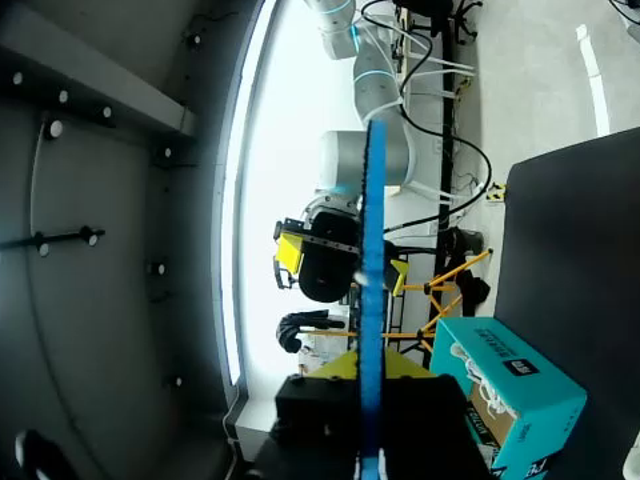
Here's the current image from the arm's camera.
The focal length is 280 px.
Q: Which of these two is further from the camera: the point at (187, 74), the point at (438, 287)? Reply in plain English.
A: The point at (187, 74) lies farther out.
Q: Looking at this photo, would you say the point at (175, 283) is nearer to the camera than the point at (320, 322)? (yes/no)
A: No.
Q: Give the depth of the point at (196, 175) relative to the camera. Reply in plain English.
A: It's roughly 302 centimetres from the lens.
Q: Between the point at (174, 352) and the point at (438, 287), how far is it? Reply in plain English.
A: That's roughly 339 centimetres.
Q: Estimate depth: the point at (210, 95). Reply in plain English.
A: 291 centimetres.
Q: What is the distance between the camera and the point at (174, 352)? Reply in plain English.
A: Estimated at 322 centimetres.
